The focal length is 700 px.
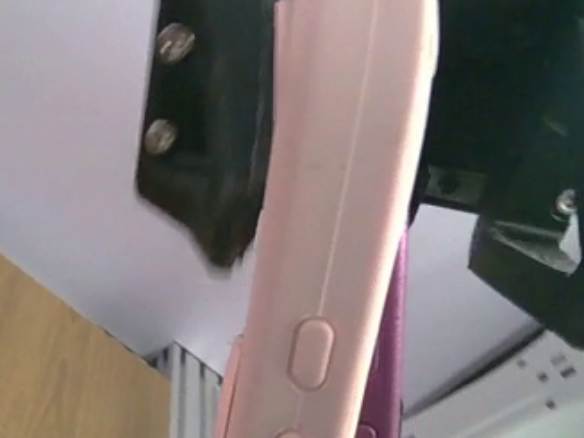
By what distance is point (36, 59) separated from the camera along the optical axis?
0.615 m

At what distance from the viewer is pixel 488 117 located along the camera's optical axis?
18.6 centimetres

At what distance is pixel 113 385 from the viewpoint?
62.2 cm

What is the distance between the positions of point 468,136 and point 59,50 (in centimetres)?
51.1

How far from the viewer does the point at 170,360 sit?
74.8 cm

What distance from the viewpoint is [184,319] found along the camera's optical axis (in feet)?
2.499

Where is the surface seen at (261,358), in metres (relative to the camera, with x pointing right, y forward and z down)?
(-0.003, 0.063, 0.013)

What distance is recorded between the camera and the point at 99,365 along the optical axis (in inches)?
24.66

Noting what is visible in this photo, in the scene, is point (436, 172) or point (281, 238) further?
point (436, 172)

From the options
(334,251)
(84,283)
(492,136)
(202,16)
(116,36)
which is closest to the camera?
(334,251)

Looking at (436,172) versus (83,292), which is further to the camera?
(83,292)

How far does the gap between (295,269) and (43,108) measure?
2.056 ft

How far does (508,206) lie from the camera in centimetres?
18.1

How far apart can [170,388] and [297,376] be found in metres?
0.668

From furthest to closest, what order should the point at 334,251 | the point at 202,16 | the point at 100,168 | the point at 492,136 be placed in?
1. the point at 100,168
2. the point at 492,136
3. the point at 202,16
4. the point at 334,251

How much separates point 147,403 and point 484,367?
39.5cm

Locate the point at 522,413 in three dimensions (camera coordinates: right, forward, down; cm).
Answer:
(14.1, 44.0, 12.0)

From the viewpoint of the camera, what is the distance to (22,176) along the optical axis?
65.9cm

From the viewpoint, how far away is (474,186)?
0.194 m

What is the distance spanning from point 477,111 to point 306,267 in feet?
0.442

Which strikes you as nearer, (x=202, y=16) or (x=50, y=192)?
(x=202, y=16)

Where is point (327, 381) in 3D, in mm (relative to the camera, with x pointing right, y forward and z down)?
(3, 63, 15)

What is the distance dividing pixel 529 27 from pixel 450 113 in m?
0.028
